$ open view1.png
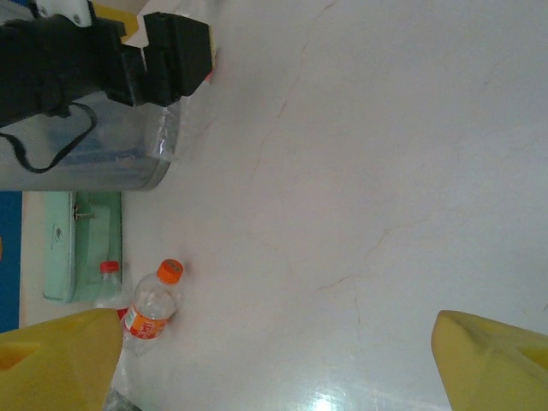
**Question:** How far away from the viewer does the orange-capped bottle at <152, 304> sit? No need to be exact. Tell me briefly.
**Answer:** Close to 439 mm.

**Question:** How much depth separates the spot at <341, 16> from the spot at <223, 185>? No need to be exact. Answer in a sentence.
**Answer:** The spot at <223, 185> is 114 mm farther back.

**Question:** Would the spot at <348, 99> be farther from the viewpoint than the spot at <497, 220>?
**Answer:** yes

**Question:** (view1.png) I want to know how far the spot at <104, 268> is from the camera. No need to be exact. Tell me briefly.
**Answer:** Depth: 581 mm.

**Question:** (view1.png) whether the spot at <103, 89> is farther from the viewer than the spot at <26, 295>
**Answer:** no

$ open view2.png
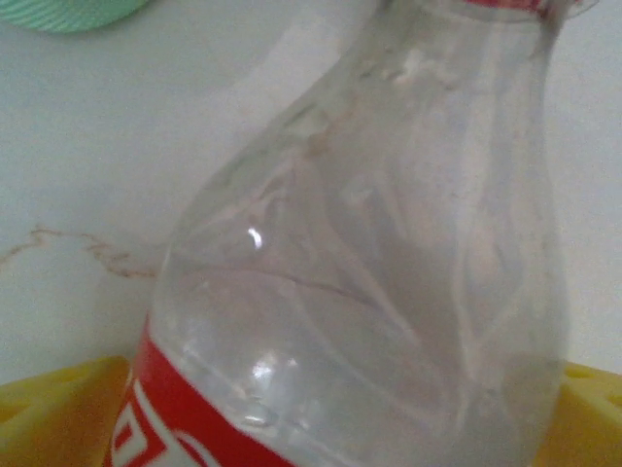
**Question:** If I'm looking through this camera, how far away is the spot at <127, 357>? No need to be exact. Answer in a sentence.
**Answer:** Its depth is about 98 mm.

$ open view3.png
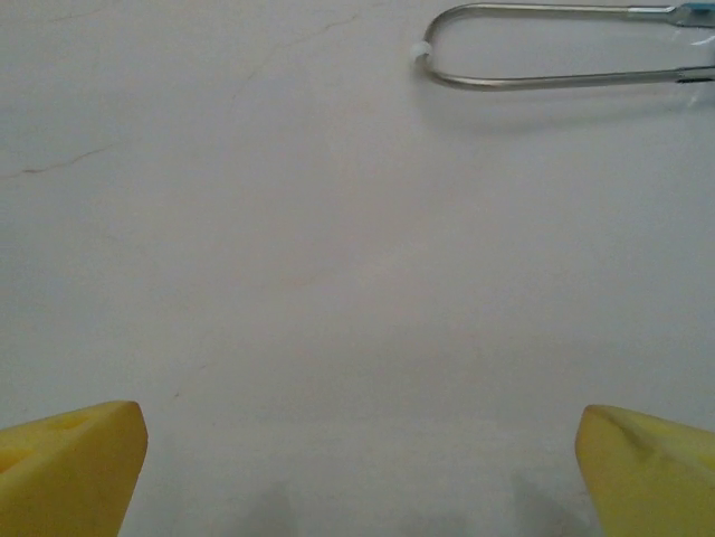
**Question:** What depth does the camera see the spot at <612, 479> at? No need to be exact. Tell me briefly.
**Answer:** About 83 mm from the camera.

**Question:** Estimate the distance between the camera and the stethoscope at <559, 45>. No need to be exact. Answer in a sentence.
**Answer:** I'd estimate 229 mm.

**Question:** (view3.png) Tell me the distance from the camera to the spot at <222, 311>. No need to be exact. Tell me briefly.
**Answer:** Estimated at 166 mm.

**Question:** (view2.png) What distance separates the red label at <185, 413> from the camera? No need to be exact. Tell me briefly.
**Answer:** 65 mm from the camera.

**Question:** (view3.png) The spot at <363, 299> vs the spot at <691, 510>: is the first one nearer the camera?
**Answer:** no

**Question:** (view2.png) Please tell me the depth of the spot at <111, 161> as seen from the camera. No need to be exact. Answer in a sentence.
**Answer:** Its depth is about 90 mm.

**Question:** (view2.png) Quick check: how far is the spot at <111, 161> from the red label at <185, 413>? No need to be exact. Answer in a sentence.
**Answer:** My estimate is 60 mm.

